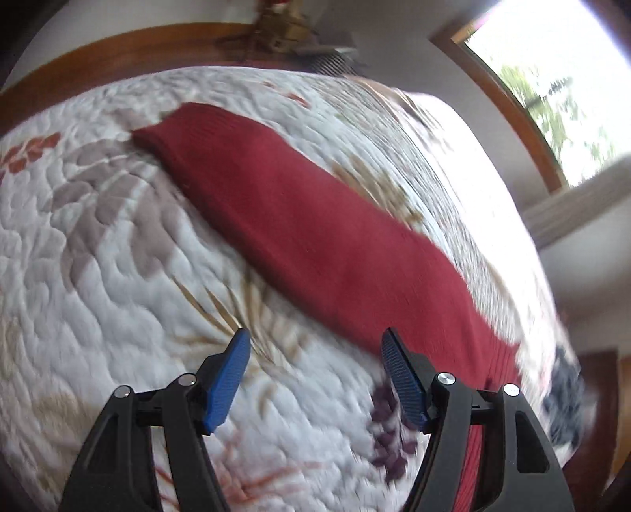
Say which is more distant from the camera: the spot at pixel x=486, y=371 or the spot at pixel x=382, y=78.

The spot at pixel x=382, y=78.

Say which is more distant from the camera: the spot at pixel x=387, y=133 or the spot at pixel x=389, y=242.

The spot at pixel x=387, y=133.

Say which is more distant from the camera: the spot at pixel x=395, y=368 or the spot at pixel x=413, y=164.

The spot at pixel x=413, y=164.

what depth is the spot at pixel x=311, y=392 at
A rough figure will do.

Approx. 6 inches.

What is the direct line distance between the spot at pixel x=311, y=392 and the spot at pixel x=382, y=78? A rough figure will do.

Approx. 81 inches.

